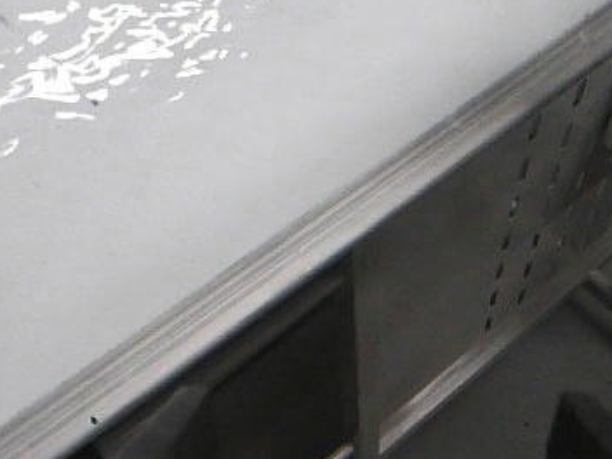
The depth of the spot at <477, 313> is 65.7 cm.
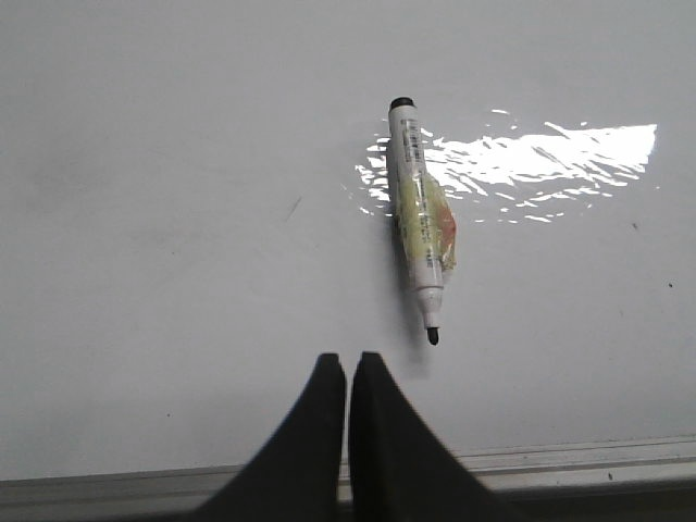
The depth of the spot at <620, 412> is 25.4 cm.
